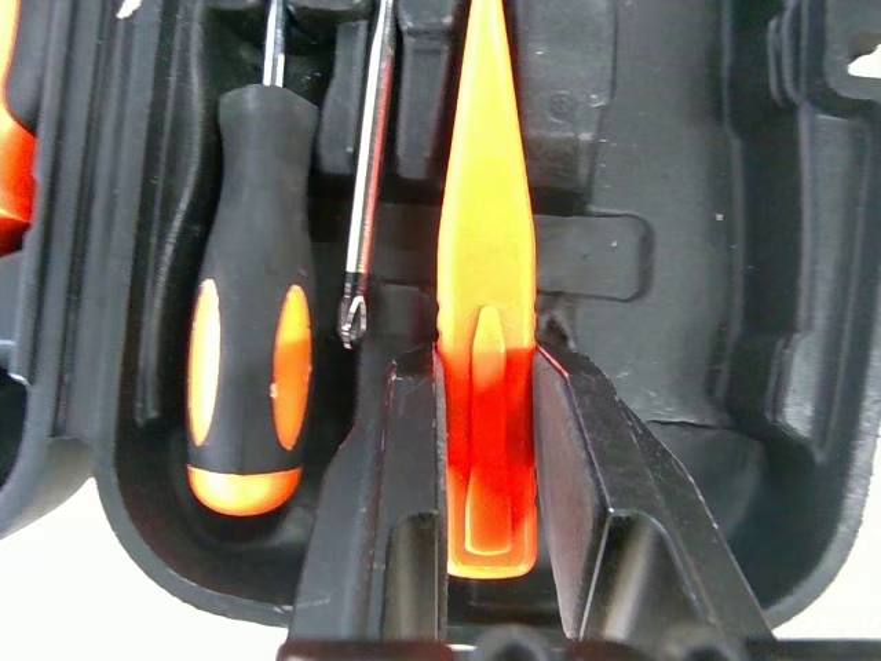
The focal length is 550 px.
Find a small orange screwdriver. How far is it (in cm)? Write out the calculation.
Position in the image: (249, 375)
Edges: (205, 254), (312, 262)
Size in pixels = sqrt((312 - 205)^2 + (262 - 254)^2) = 107 px
Actual size ≈ 2.0 cm
Distance from the camera = focal length * actual size / size in pixels = 550 * 2.0 / 107 = 10.3 cm
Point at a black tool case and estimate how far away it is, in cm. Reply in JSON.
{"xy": [702, 137], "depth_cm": 11.8}
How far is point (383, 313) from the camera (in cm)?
10.9
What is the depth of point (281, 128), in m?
0.103
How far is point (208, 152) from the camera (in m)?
0.106
